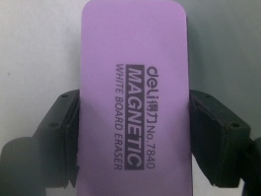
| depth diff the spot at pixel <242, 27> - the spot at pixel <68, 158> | 0.028 metres |
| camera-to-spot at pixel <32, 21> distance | 0.138 metres |
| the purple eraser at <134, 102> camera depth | 0.085 metres |
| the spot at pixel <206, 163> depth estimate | 0.080 metres |
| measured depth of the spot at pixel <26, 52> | 0.134 metres |
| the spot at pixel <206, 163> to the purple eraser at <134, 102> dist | 0.034 metres |
